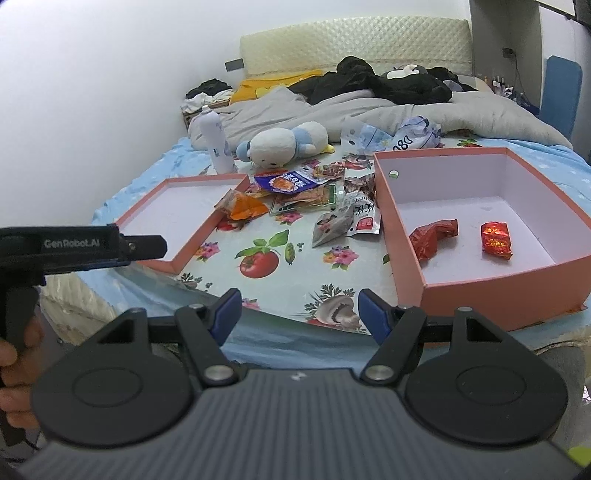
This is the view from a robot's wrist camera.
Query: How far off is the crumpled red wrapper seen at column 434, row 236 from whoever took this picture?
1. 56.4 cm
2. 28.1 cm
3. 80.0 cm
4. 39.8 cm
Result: 4
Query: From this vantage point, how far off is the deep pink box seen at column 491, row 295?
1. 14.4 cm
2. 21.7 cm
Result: 2
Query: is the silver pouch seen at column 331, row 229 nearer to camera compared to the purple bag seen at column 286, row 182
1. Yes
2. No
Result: 1
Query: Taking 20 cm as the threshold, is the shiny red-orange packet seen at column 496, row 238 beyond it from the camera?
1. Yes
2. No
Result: 1
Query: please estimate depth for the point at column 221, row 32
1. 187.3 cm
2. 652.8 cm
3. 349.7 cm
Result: 1
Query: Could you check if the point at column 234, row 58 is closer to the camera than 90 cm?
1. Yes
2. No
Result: 2
